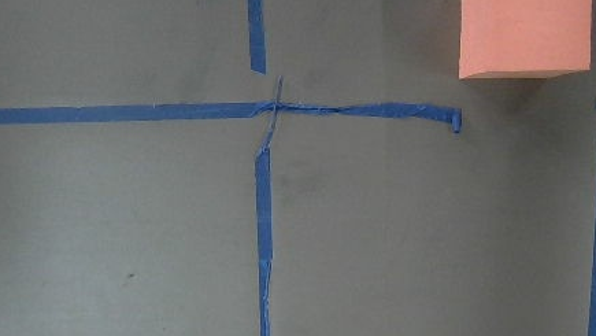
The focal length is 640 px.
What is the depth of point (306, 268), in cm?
44.4
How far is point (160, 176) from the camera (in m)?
0.427
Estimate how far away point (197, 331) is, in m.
0.449
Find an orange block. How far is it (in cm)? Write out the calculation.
Position in the image: (525, 10)
Opposite edges: (462, 19), (591, 19)
Size in pixels = 591 − 462 = 129 px
True size ≈ 7.9 cm
Depth = focal length × true size / size in pixels = 640 × 7.9 / 129 = 39.2 cm
